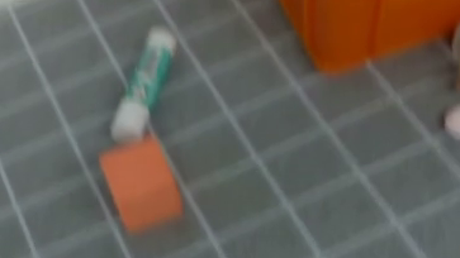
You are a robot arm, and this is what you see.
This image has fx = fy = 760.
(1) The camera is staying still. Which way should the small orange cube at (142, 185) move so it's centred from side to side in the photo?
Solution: right
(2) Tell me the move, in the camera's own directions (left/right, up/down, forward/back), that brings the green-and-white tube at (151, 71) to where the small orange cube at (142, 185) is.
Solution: left 0cm, then down 8cm, then back 7cm
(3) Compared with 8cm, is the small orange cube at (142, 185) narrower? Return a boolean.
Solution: true
